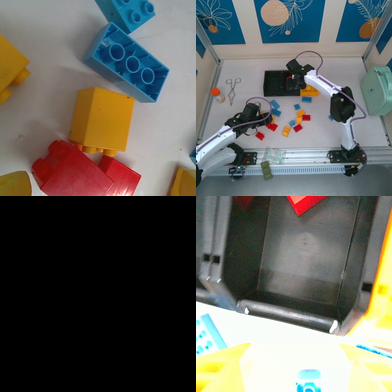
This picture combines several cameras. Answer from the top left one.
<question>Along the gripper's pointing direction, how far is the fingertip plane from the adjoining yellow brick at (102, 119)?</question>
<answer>~5.1 cm</answer>
